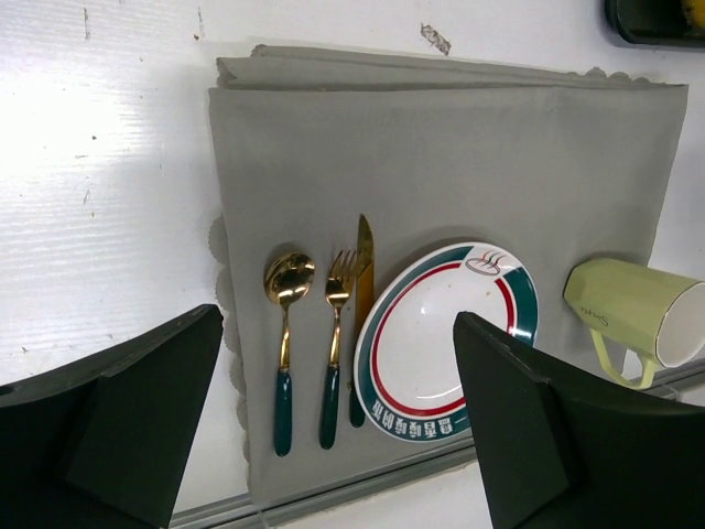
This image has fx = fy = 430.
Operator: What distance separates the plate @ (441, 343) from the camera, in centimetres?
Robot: Approx. 41.0 centimetres.
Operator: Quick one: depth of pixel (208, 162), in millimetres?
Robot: Approx. 290 millimetres.
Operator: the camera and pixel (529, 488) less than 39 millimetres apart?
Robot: No.
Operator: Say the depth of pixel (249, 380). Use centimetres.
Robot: Approx. 33.8 centimetres.
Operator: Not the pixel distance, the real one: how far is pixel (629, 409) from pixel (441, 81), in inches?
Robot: Approx. 12.4 inches.
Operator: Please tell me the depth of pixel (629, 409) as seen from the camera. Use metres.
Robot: Approx. 0.066 metres.
